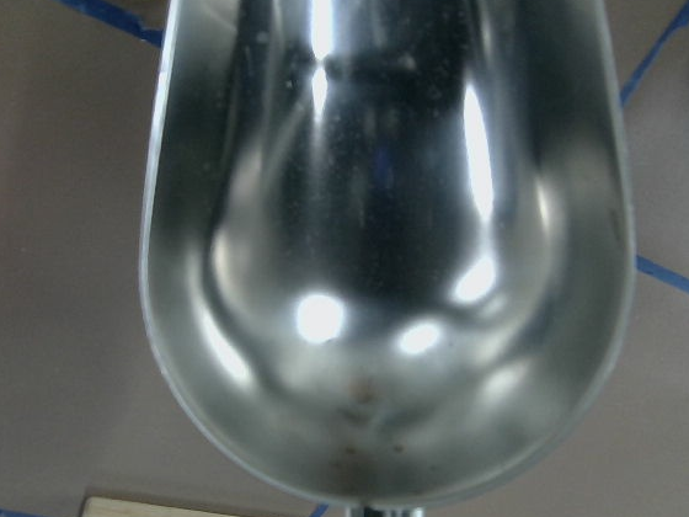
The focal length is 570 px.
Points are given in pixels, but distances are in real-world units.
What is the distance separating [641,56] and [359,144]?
0.291 metres

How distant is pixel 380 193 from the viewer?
119mm

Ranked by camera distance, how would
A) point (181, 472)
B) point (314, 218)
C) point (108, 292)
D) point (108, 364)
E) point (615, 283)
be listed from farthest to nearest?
point (181, 472) > point (108, 364) > point (108, 292) > point (615, 283) > point (314, 218)

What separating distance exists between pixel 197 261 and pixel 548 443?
3.06 inches

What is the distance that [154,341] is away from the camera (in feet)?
0.369

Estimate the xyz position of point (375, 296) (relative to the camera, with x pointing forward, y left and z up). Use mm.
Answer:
(113, -6, -7)

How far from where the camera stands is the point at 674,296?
442 mm

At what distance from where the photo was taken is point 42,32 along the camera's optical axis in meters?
0.281

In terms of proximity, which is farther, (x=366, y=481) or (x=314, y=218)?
(x=314, y=218)

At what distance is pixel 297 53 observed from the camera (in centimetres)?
13.1

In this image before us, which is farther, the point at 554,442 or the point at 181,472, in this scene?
the point at 181,472

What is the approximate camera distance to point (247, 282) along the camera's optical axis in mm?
114

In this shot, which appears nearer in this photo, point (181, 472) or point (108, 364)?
point (108, 364)

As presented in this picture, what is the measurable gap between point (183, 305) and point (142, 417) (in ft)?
1.135

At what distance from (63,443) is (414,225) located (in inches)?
15.96

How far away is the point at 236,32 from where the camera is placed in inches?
5.13

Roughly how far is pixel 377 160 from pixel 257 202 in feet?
0.088

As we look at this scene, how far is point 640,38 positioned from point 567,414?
29.7cm

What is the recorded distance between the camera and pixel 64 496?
44.7 centimetres

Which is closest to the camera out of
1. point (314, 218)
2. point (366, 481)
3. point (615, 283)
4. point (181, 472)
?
point (366, 481)

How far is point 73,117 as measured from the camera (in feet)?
0.996

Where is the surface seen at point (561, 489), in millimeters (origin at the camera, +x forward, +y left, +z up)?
(546, -208, -221)

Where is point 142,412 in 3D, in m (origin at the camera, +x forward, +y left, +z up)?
(0.417, 0.151, -0.115)
